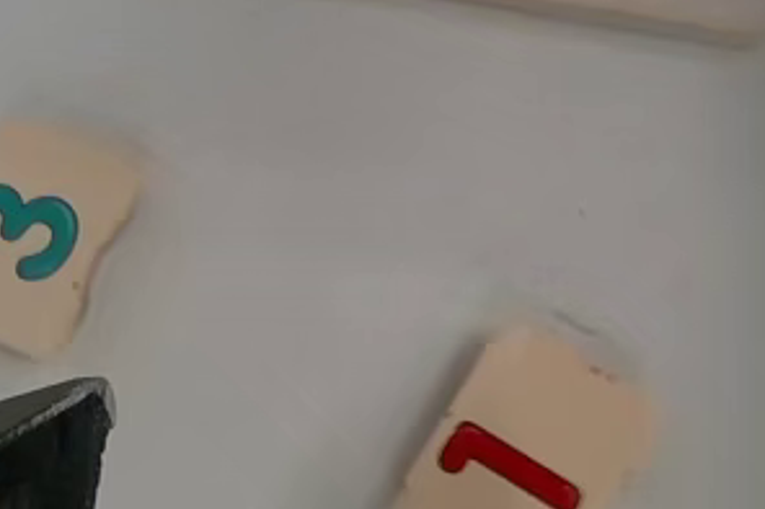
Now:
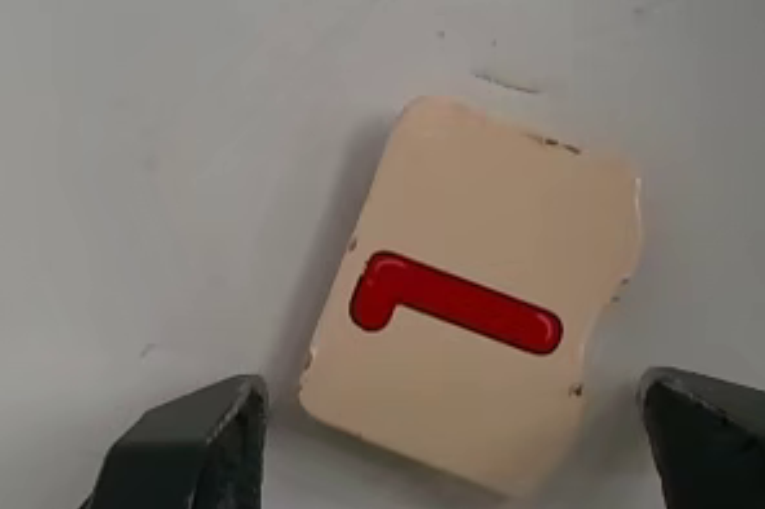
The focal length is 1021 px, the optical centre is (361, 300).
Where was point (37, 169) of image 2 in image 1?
[249, 322]
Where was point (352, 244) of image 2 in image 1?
[448, 413]
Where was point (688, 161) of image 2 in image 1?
[693, 402]
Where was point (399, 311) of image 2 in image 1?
[471, 463]
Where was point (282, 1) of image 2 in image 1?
[433, 242]
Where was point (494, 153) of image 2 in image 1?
[557, 371]
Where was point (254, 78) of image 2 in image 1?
[404, 290]
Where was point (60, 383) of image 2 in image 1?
[234, 467]
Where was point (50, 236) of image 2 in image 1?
[248, 367]
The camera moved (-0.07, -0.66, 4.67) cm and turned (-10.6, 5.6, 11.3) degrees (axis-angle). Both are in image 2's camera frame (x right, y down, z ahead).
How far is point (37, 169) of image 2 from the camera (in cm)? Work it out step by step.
In image 1: (249, 322)
Lens distortion: small
With the camera's turn undone = (249, 322) rotated by (10.6, -5.6, -11.3) degrees = (133, 164)
Shift in x = 133 - 37 = 96 px
Pixels from centre = 133 - 361 = -228 px
Depth = (focal length × move right - pixels from centre × move ahead) / shift = (1021 × (-0.07) - (-228) × 4.67) / 96 = (-71.47 - (-1064.76)) / 96 = 993.29 / 96 = 10.3 cm
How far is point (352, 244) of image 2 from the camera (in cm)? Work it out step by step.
In image 1: (448, 413)
Lens distortion: small
With the camera's turn undone = (448, 413) rotated by (10.6, -5.6, -11.3) degrees = (350, 215)
Shift in y = 215 - 244 = -29 px
Pixels from centre = 215 - 300 = -85 px
Depth = (focal length × move down - pixels from centre × move ahead) / shift = (1021 × (-0.66) - (-85) × 4.67) / (-29) = (-673.86 - (-396.95)) / (-29) = -276.91 / (-29) = 9.5 cm
